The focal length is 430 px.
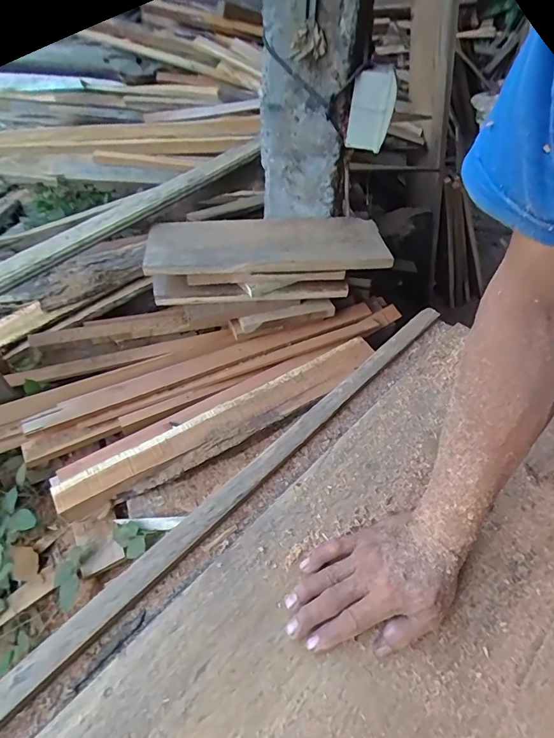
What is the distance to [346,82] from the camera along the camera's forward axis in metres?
0.738

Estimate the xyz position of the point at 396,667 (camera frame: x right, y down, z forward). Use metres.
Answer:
(0.108, 0.269, 0.392)

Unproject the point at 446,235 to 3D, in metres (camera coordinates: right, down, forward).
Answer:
(0.609, -0.481, 1.560)

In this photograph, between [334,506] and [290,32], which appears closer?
[334,506]

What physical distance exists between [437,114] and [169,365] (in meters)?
1.075

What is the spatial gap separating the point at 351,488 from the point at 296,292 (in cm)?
46.2

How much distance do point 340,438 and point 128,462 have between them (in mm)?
393

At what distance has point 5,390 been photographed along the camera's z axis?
87.2cm

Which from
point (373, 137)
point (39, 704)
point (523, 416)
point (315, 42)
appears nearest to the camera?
point (523, 416)

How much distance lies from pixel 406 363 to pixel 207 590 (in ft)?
1.318

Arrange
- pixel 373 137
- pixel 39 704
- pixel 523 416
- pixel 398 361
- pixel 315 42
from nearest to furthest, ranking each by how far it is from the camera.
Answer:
pixel 523 416
pixel 39 704
pixel 398 361
pixel 315 42
pixel 373 137

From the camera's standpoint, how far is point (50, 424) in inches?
30.80

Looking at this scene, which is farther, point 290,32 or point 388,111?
point 388,111

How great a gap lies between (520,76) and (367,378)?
396 mm

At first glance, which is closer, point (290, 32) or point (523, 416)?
point (523, 416)

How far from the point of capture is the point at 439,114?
1.264 meters

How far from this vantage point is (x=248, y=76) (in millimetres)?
1282

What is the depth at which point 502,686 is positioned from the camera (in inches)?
15.04

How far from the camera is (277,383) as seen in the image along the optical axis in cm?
81.5

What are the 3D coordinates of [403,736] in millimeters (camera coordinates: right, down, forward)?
(105, 306, 361)

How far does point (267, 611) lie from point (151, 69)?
4.589ft

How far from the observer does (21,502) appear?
0.826 m

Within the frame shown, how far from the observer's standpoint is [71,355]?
0.893 m
